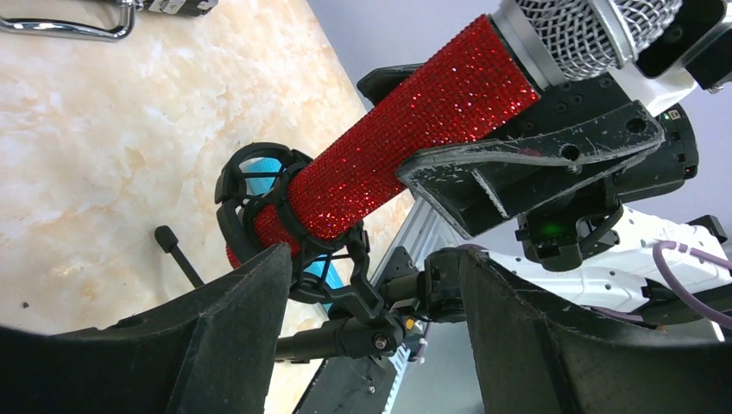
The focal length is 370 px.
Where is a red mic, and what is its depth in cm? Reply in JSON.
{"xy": [469, 90], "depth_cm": 13.4}
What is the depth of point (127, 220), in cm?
29.5
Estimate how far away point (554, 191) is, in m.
0.183
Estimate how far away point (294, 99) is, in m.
0.520
